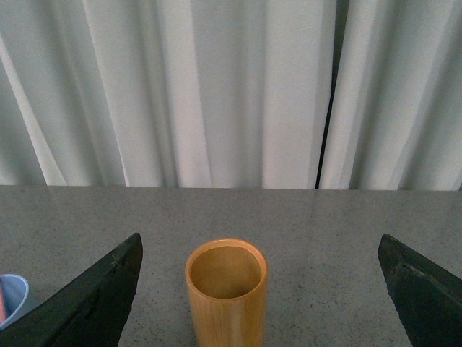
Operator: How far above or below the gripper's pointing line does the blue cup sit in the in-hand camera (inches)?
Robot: down 8.3 inches
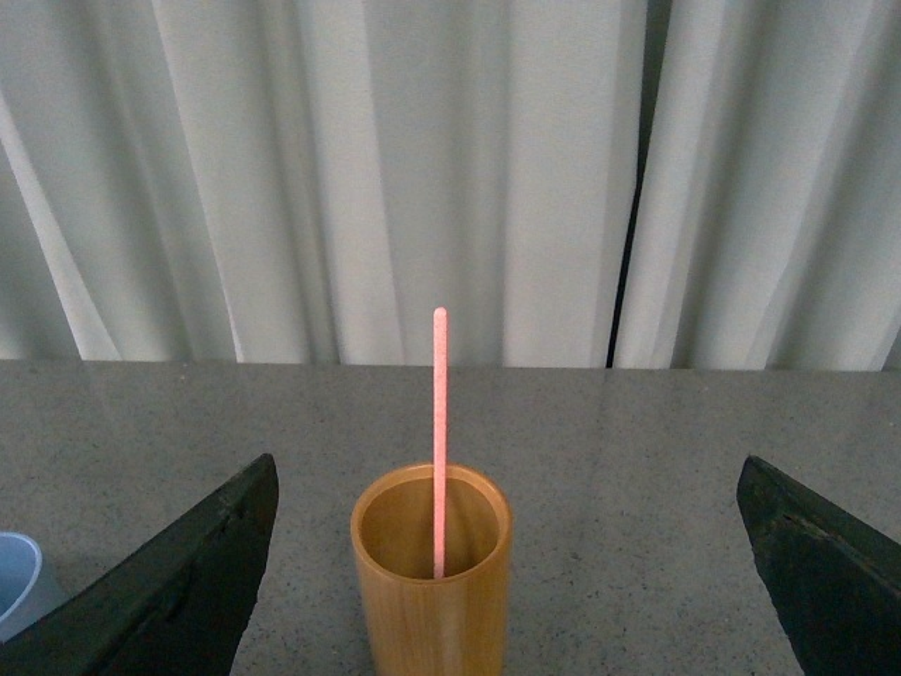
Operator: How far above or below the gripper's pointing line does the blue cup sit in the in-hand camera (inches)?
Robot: down 7.1 inches
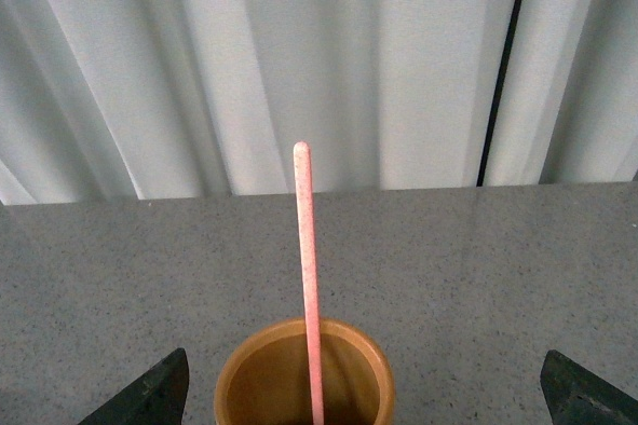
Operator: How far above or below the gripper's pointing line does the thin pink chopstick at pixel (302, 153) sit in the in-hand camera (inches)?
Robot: up 0.8 inches
